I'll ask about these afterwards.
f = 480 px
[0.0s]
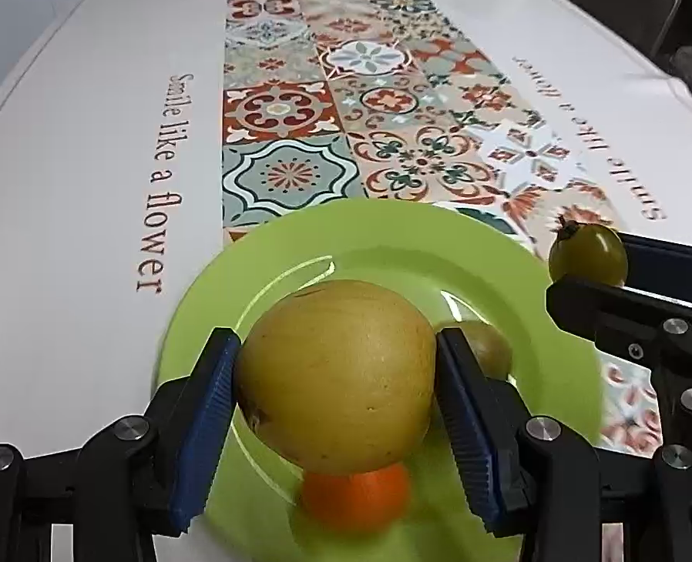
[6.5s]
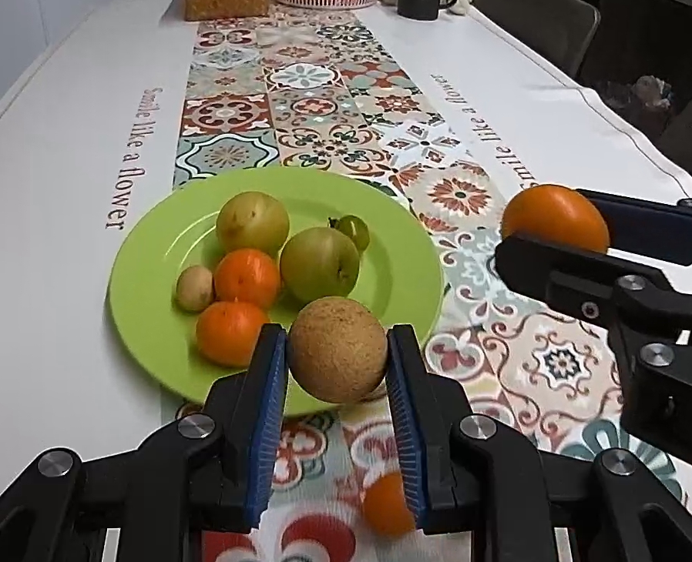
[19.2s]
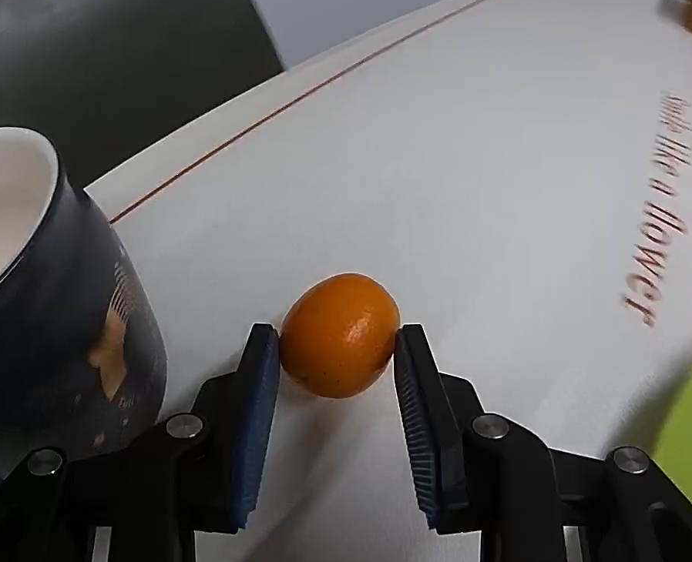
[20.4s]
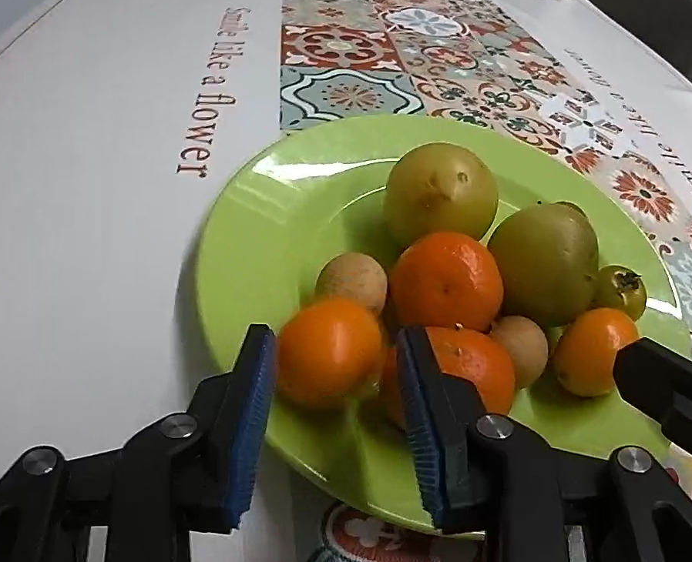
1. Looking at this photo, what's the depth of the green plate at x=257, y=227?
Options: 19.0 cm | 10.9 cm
19.0 cm
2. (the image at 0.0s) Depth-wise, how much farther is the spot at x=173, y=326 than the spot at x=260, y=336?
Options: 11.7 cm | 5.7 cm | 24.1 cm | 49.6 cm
11.7 cm
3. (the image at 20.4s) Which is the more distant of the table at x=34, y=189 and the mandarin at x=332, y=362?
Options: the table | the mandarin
the table
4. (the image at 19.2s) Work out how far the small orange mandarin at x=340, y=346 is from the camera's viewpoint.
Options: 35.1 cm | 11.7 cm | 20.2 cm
11.7 cm
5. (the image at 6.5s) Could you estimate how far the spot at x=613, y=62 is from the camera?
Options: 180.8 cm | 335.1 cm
180.8 cm
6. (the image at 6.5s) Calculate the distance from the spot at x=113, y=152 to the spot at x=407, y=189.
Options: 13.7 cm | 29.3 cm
29.3 cm
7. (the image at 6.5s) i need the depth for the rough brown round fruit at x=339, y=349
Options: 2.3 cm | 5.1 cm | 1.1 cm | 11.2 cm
11.2 cm
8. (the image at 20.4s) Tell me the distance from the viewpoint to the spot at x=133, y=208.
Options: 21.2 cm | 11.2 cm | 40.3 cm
21.2 cm
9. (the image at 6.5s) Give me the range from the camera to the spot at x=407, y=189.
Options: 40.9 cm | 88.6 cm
40.9 cm
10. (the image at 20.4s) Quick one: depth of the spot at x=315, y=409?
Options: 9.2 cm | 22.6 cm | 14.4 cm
14.4 cm
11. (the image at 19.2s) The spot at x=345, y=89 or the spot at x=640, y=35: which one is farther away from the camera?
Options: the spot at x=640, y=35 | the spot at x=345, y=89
the spot at x=640, y=35
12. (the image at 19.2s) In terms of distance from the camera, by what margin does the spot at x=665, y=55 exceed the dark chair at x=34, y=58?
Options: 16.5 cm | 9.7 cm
16.5 cm
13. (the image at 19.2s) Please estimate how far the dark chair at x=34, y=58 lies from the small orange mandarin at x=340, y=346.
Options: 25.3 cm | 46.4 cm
25.3 cm
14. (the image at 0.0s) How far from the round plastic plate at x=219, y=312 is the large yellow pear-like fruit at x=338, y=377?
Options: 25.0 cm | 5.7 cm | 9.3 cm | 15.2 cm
15.2 cm
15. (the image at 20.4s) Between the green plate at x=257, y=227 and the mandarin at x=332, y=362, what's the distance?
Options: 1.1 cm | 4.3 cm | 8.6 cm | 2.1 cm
8.6 cm
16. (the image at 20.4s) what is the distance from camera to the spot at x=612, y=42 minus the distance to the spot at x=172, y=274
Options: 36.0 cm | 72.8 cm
36.0 cm
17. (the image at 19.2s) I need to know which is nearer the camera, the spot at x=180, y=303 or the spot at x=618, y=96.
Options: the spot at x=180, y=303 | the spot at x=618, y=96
the spot at x=180, y=303
